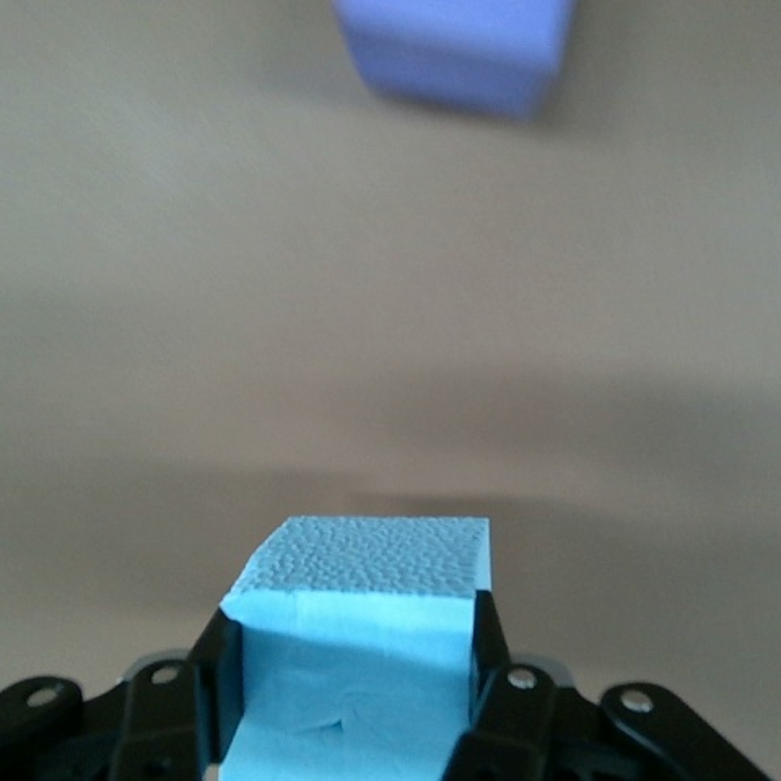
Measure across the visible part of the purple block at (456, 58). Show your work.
Real size ≈ 6.1 cm
Opposite edges: (353, 58), (562, 58)
Size in pixels = 562 - 353 = 209 px
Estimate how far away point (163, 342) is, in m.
0.236
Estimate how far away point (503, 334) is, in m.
0.234
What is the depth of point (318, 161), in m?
0.223
